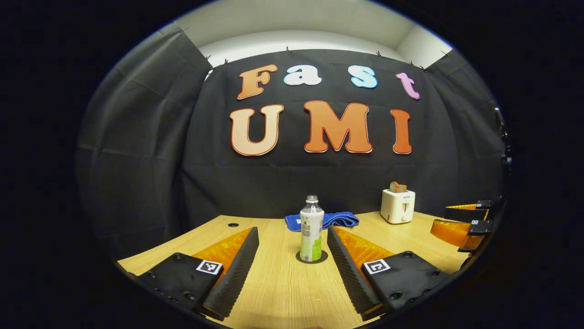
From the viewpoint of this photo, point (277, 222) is 67.9 cm away.
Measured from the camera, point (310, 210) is 32.6 cm away.
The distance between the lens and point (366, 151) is 69.4 cm.
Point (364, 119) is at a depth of 69.1 cm.
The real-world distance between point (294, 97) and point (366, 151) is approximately 52.7 cm.
